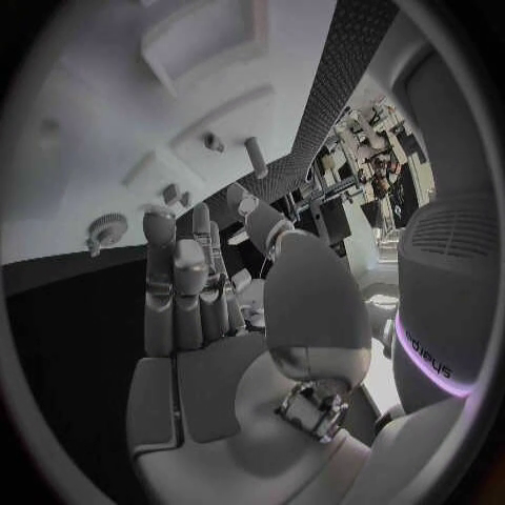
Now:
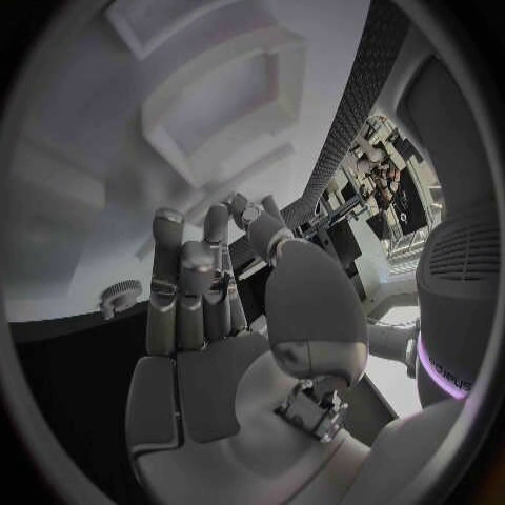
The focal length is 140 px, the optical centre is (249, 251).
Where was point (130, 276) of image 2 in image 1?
[117, 208]
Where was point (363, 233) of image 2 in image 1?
[356, 215]
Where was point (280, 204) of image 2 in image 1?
[266, 156]
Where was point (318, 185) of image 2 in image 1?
[308, 146]
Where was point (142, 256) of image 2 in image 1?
[129, 182]
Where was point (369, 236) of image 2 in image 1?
[362, 220]
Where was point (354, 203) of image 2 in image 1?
[349, 183]
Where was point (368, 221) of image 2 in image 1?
[362, 206]
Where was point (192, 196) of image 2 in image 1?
[177, 122]
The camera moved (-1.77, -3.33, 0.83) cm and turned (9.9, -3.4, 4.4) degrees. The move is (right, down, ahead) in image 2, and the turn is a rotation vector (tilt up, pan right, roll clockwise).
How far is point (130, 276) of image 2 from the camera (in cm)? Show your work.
Match in image 1: (117, 208)
Lens distortion: too large to triangulate
Estimated depth ~ 14.2 cm
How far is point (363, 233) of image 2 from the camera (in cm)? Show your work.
Match in image 1: (356, 215)
Lens distortion: too large to triangulate
Estimated depth ~ 229.8 cm
